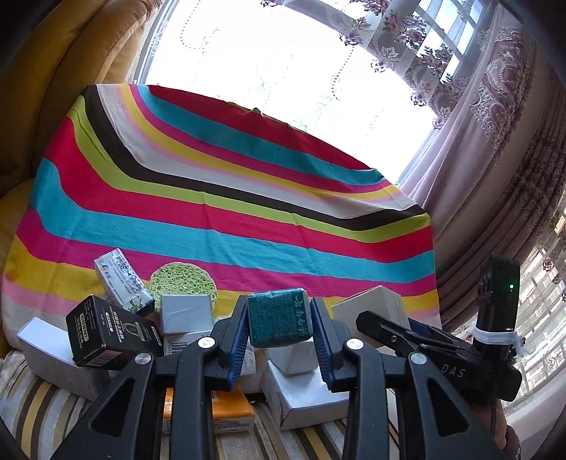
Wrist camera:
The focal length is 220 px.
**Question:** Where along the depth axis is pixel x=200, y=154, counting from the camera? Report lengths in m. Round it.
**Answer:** It's 0.48 m away.

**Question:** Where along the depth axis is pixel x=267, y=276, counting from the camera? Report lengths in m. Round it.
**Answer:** It's 0.31 m away.

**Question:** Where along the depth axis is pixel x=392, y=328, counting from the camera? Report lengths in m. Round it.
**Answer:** It's 0.13 m away.

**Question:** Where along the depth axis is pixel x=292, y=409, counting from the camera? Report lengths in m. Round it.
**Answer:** It's 0.13 m away.

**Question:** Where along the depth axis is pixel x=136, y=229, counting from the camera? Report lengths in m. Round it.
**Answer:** It's 0.26 m away.

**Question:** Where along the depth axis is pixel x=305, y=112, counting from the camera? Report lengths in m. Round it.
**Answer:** It's 0.58 m away.

